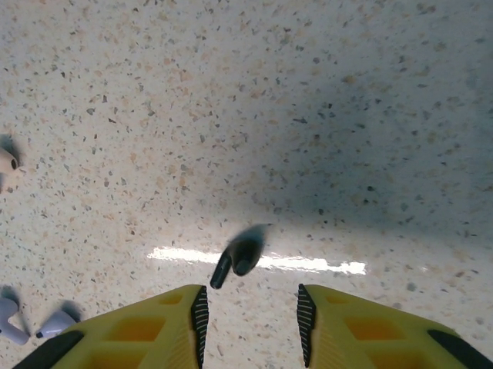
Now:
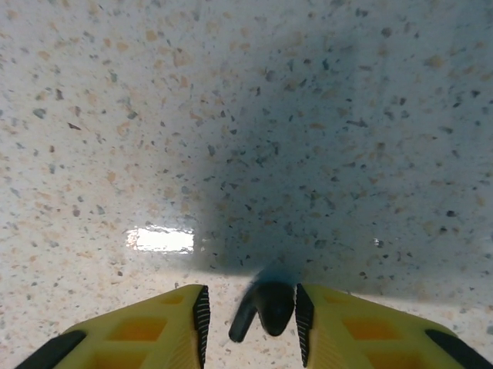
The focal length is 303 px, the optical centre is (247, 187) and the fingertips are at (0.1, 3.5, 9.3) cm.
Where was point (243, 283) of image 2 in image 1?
[221, 242]
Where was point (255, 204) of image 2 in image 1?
[231, 179]
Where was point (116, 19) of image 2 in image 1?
[146, 51]
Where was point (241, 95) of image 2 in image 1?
[223, 101]
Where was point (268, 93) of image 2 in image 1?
[240, 99]
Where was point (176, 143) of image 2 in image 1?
[179, 133]
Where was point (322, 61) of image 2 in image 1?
[275, 79]
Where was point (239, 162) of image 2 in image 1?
[221, 147]
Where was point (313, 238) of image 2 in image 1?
[272, 206]
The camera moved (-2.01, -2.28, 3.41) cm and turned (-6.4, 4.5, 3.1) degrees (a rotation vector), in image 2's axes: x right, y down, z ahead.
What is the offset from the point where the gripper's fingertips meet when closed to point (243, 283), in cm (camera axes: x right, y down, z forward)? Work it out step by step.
Match in image 1: (221, 242)
Lens distortion: small
Without the rotation = (221, 242) rotated by (6.4, -4.5, -3.1) degrees = (199, 210)
Shift in y = 210 - 283 = -73 px
Pixels from centre = 210 - 187 = 23 px
Depth = (focal length × move down - pixels from centre × move ahead) / shift = (303 × (-2.28) - 23 × 3.41) / (-73) = (-690.84 - 78.43) / (-73) = -769.27 / (-73) = 10.5 cm
Right of the camera = (x - centre x) × depth / focal length = (243 - 247) × 10.5 / 303 = -0.1 cm
Down from the camera = (y - centre y) × depth / focal length = (283 - 187) × 10.5 / 303 = 3.3 cm
Offset = (right, down, depth) - fingertips = (-0.1, 3.3, 10.5) - (0.1, 3.5, 9.3) = (-0.2, -0.2, 1.2) cm
Is that point where the fingertips would close? maybe
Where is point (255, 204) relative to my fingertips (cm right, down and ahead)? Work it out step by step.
Match in image 1: (231, 179)
Lens distortion: small
Without the rotation = (231, 179) rotated by (6.4, -4.5, -3.1) degrees = (205, 146)
Shift in y = 146 - 204 = -58 px
Pixels from centre = 146 - 187 = -41 px
Depth = (focal length × move down - pixels from centre × move ahead) / shift = (303 × (-2.28) - (-41) × 3.41) / (-58) = (-690.84 - (-139.81)) / (-58) = -551.03 / (-58) = 9.5 cm
Right of the camera = (x - centre x) × depth / focal length = (255 - 247) × 9.5 / 303 = 0.3 cm
Down from the camera = (y - centre y) × depth / focal length = (204 - 187) × 9.5 / 303 = 0.5 cm
Offset = (right, down, depth) - fingertips = (0.3, 0.5, 9.5) - (0.1, 3.5, 9.3) = (0.2, -3.0, 0.2) cm
Is that point where the fingertips would close? no
